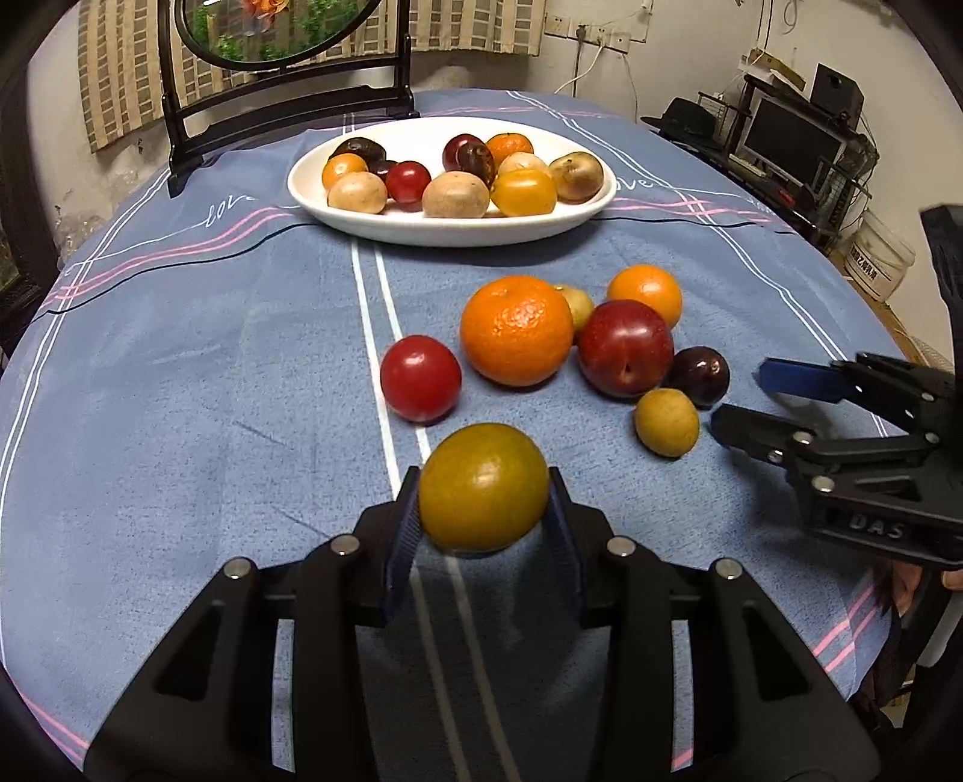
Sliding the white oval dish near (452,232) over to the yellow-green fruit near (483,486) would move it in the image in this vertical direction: down.
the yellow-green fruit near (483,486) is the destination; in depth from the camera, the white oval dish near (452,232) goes closer
